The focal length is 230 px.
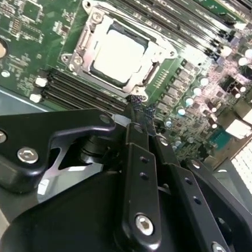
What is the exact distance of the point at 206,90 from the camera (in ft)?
0.836

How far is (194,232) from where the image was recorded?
6.9 centimetres

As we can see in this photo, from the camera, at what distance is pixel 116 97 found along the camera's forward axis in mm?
258

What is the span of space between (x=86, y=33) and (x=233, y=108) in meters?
0.180

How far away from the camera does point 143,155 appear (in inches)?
3.77

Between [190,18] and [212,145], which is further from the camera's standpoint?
[212,145]

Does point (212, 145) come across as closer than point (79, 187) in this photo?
No

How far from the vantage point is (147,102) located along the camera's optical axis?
262 mm

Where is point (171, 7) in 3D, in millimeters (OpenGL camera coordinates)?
(42, 109, -210)

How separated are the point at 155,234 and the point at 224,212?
0.156 ft

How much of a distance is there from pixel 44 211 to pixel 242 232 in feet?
0.237

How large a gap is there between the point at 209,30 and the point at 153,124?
13.4 centimetres

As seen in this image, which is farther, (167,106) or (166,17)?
(167,106)

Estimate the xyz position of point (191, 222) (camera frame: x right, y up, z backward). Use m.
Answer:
(0.021, -0.030, -0.072)

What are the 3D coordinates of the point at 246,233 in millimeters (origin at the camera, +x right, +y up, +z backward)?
(44, -39, -83)

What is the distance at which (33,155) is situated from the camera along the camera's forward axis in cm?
7.2

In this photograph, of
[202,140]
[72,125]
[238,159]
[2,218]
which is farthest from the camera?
[202,140]

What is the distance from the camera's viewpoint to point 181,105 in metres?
0.263

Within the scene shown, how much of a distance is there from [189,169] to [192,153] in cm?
19.6

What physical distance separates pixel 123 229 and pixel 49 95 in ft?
0.718

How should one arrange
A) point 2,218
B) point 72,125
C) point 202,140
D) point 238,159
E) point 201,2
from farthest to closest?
point 202,140 → point 238,159 → point 201,2 → point 72,125 → point 2,218

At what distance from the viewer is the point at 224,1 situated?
20.8 cm

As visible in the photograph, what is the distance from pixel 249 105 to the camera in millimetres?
243
